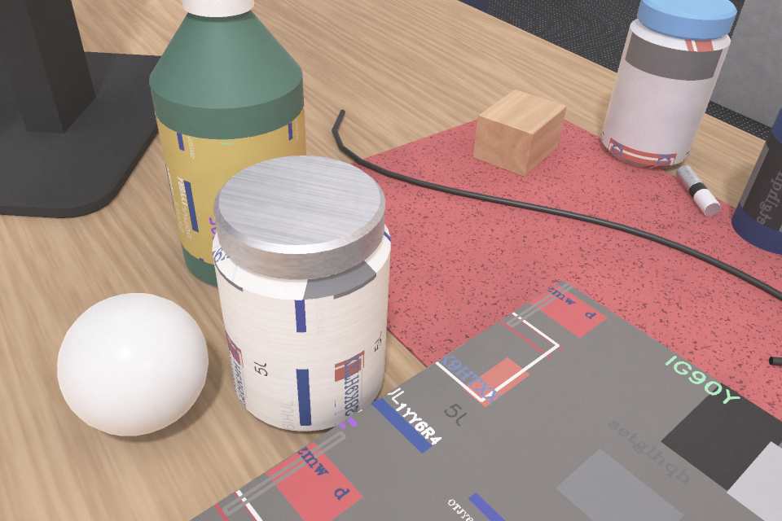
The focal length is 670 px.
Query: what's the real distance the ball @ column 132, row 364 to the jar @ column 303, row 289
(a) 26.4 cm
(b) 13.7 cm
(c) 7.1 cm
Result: c
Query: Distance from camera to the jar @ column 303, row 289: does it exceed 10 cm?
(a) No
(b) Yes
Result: b
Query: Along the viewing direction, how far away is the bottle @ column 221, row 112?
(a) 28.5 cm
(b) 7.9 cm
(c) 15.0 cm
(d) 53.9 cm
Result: a
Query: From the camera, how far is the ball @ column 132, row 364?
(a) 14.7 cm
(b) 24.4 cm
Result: b
